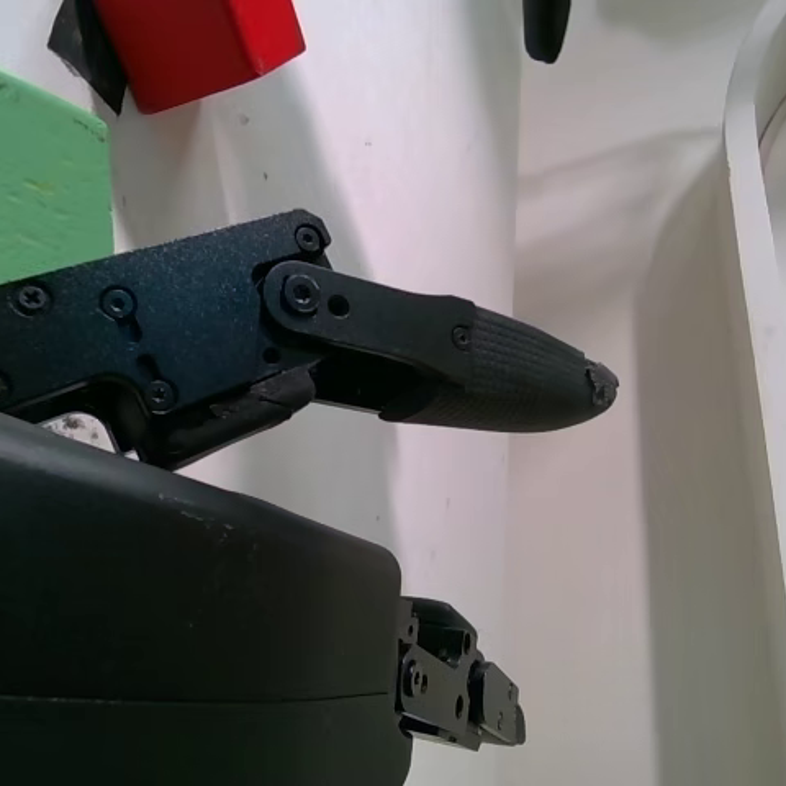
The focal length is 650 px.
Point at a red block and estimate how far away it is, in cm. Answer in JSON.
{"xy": [187, 49], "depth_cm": 19.7}
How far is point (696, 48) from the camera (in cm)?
83.2
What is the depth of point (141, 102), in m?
0.212
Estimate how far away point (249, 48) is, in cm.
19.3
